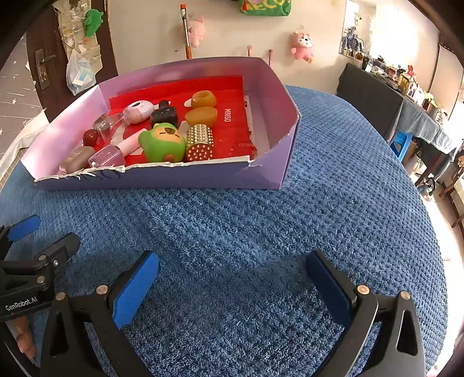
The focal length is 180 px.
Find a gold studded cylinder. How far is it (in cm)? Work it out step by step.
Location: (199, 142)
Edges: (186, 142), (213, 142)
Size in pixels = 213 - 186 = 27 px
Real size: about 2.3 cm
Depth = focal length * real size / size in pixels = 180 * 2.3 / 27 = 15.3 cm
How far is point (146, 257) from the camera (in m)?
0.09
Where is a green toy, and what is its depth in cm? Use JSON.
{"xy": [162, 143], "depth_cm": 13.4}
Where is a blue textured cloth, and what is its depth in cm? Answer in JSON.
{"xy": [333, 203], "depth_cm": 13.5}
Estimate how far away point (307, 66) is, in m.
0.96
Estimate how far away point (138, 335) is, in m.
0.08
